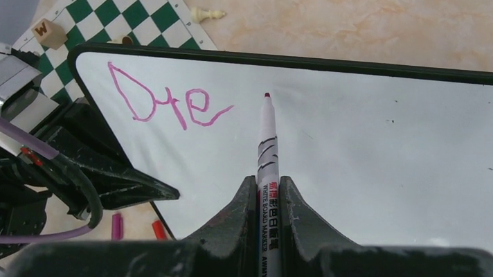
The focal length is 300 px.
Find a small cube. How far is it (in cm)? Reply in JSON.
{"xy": [47, 31], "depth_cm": 46.4}
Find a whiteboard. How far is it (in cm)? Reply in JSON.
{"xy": [426, 163], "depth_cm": 20.9}
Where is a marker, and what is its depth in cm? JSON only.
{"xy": [267, 171], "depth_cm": 13.2}
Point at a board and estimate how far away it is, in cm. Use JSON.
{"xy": [122, 3], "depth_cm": 47.5}
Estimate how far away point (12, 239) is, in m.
0.29
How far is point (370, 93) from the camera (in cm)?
17.7
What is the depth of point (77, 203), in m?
0.29
